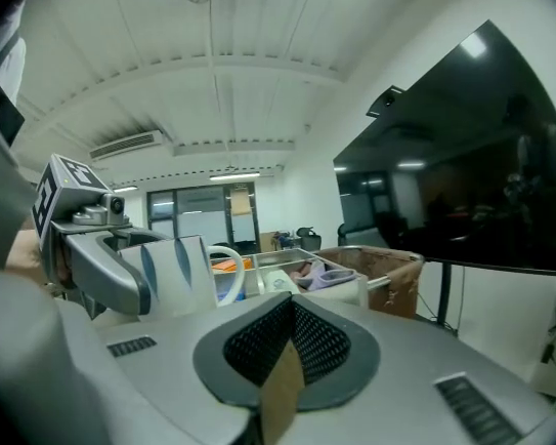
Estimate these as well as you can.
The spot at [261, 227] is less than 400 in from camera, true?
yes

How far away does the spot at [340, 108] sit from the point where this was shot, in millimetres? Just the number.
1483

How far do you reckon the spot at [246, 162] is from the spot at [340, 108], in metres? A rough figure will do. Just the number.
2.86

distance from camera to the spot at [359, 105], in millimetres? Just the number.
1190

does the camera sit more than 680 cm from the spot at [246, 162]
no

